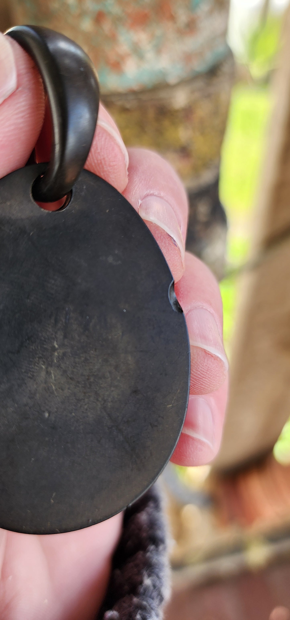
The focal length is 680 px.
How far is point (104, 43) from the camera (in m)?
0.146
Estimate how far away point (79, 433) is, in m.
0.107
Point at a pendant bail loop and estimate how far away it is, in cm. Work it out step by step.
Location: (63, 105)
Opposite edges: (56, 32), (69, 191)
Size in the image = √((69 - 56)² + (191 - 32)²) = 160 px
True size ≈ 2.3 cm
Depth = focal length × true size / size in the image = 680 × 2.3 / 160 = 9.8 cm
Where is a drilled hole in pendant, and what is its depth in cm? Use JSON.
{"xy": [55, 204], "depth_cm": 10.9}
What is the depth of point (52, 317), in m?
0.104
